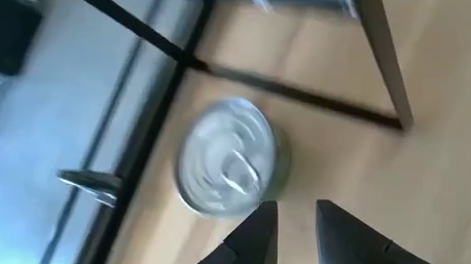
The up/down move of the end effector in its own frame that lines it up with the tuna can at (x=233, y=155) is 22 millimeters down.
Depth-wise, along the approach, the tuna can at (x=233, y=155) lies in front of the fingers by 123 millimeters.
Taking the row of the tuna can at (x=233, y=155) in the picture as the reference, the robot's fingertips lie below it.
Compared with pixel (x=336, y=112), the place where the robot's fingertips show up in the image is lower.
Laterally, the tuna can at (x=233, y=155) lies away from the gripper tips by 35 millimeters left.
